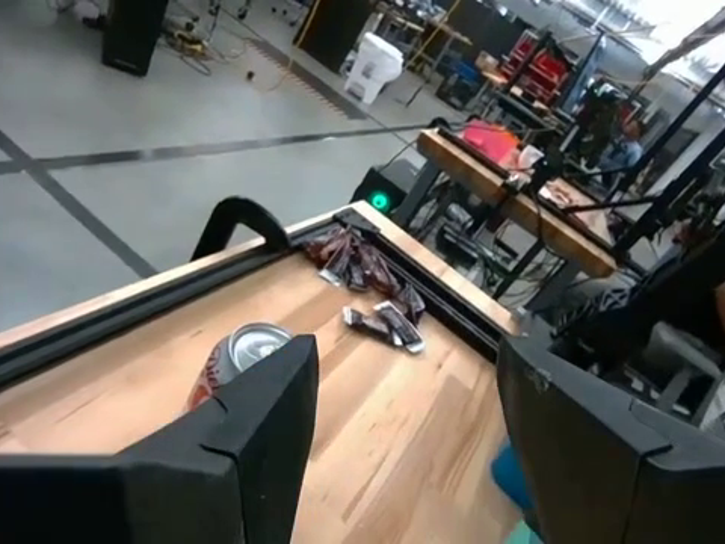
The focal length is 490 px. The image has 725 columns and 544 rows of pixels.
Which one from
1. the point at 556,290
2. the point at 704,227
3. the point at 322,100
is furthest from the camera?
the point at 322,100

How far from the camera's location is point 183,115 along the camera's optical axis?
292.2 cm

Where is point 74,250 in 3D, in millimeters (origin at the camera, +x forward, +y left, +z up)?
(1661, 976, 74)

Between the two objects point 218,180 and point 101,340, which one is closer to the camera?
point 101,340

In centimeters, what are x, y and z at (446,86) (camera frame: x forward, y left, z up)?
(606.2, -103.9, 229.5)

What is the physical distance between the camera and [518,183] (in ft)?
5.41

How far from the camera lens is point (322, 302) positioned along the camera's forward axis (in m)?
0.57

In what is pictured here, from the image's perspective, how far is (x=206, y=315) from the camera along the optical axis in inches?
18.28

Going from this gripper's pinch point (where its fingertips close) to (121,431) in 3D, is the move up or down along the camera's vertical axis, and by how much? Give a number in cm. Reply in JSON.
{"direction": "down", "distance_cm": 9.0}

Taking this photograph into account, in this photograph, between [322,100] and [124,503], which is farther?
[322,100]

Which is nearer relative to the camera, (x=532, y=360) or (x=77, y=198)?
(x=532, y=360)

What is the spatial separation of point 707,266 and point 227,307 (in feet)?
1.56

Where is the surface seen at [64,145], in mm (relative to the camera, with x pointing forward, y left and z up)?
(2095, 1276, 540)

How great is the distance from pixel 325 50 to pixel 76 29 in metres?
2.86

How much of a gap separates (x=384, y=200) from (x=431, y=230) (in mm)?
703

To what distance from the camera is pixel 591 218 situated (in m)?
1.85

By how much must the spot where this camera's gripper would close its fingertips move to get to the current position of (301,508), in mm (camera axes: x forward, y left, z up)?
(251, 57, -155)

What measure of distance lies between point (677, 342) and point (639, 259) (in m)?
1.38

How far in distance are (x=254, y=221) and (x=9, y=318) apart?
115.9 cm

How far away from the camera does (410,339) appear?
595 millimetres

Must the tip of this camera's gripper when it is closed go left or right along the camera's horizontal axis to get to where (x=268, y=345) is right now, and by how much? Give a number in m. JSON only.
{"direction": "left", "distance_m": 0.068}

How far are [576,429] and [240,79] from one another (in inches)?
168.76

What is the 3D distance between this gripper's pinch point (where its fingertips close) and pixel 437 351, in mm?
526

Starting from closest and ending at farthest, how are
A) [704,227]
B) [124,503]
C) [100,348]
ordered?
[124,503]
[100,348]
[704,227]

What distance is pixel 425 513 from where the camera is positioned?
0.41 metres

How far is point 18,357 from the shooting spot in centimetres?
32.9

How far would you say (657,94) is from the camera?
192.15 inches
